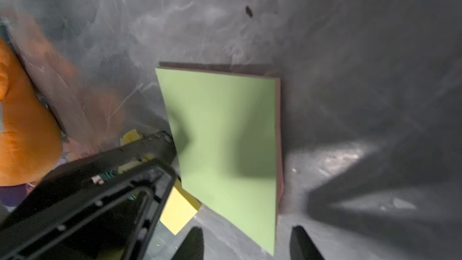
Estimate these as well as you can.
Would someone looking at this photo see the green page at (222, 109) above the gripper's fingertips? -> Yes.
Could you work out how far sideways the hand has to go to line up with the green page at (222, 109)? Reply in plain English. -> From here, 9mm to the left.
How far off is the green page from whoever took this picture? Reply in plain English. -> It's about 102mm away.
